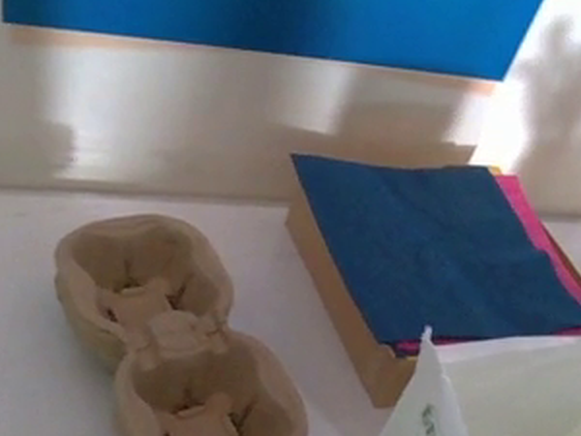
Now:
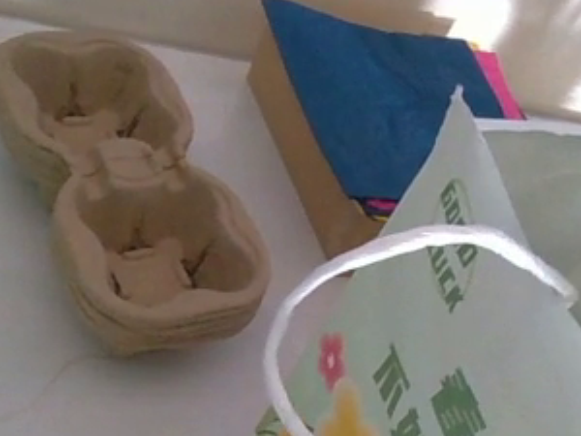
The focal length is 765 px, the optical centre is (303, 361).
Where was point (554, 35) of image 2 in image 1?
[576, 146]
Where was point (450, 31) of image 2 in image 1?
[472, 158]
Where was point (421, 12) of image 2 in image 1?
[443, 143]
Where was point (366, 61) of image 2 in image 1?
[392, 203]
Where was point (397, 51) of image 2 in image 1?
[421, 188]
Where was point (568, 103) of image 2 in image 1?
out of view
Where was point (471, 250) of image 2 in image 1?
out of view
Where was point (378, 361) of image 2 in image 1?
out of view
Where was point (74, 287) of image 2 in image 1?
out of view
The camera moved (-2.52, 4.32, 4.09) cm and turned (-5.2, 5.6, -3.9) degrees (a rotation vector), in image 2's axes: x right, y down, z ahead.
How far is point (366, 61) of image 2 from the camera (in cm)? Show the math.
Match in image 1: (392, 203)
Lens distortion: small
Without the rotation = (392, 203) rotated by (5.2, -5.6, 3.9) degrees = (331, 135)
Parallax in y = 135 − 61 = 74 px
Pixels from centre = 135 − 361 = -226 px
Depth = (focal length × move down − pixels from centre × move ahead) / parallax = (765 × 4.32 − (-226) × 4.09) / 74 = (3304.8 − (-924.34)) / 74 = 4229.14 / 74 = 57.2 cm
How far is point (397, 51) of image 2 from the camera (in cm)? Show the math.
Match in image 1: (421, 188)
Lens distortion: small
Without the rotation = (421, 188) rotated by (5.2, -5.6, 3.9) degrees = (361, 122)
Parallax in y = 122 − 51 = 71 px
Pixels from centre = 122 − 361 = -239 px
Depth = (focal length × move down − pixels from centre × move ahead) / parallax = (765 × 4.32 − (-239) × 4.09) / 71 = (3304.8 − (-977.51)) / 71 = 4282.31 / 71 = 60.3 cm
